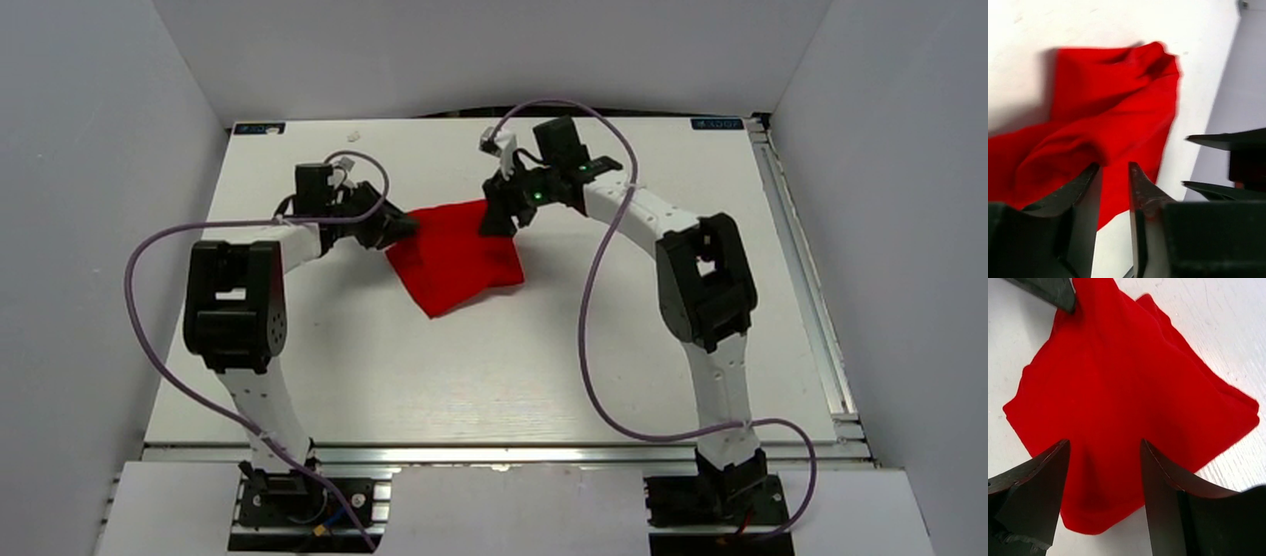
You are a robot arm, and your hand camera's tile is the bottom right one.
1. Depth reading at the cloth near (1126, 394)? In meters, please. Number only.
0.190
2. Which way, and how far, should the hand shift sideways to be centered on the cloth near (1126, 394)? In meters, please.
0.016 to the right
